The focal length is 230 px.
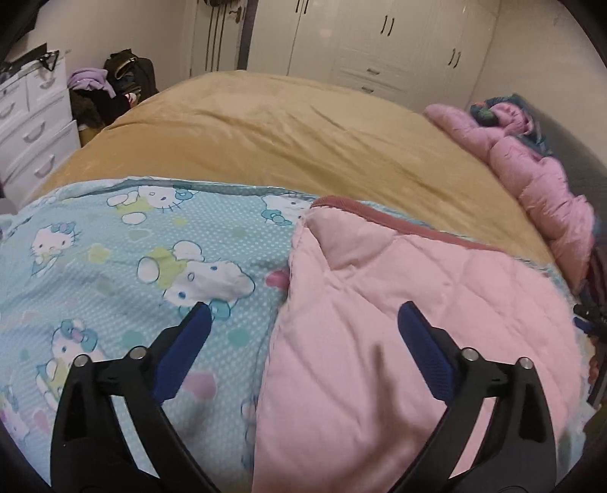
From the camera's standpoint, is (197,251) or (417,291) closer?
(417,291)

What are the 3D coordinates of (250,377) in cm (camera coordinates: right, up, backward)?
(-4.4, -11.5, -17.0)

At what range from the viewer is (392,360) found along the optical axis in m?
0.135

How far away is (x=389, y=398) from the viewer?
0.120m

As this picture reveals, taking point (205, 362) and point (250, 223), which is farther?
point (250, 223)

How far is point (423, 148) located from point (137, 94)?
5.539 feet

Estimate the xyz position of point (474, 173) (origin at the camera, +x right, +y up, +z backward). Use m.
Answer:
(0.673, 0.267, -0.710)

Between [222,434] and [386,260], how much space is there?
20.1cm

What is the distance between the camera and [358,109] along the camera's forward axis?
841 millimetres

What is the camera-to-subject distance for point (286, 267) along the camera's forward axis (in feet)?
0.801

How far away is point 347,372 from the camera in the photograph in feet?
0.446

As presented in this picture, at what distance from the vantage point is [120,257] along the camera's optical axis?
0.201 metres

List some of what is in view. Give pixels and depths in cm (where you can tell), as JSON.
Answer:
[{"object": "tan bedspread", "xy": [285, 140], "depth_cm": 45.2}, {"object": "pink puffy jacket", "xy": [543, 190]}]

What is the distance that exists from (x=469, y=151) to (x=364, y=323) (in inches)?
51.04

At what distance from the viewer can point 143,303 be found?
0.181 m

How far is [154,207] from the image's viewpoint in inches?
10.40

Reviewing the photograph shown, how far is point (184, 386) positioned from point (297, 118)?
2.080 feet

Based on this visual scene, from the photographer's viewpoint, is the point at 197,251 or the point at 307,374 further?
the point at 197,251
